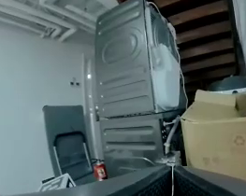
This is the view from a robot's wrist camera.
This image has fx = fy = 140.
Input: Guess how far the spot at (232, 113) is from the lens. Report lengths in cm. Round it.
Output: 57 centimeters.
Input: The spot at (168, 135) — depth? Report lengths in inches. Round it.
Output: 30 inches.
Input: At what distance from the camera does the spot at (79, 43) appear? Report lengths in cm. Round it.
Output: 264 centimeters.
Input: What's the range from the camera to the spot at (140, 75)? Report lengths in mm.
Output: 853 millimeters.
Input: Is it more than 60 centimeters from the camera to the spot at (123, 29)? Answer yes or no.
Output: Yes.
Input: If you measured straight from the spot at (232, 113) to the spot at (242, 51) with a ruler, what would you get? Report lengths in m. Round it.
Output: 1.77 meters.
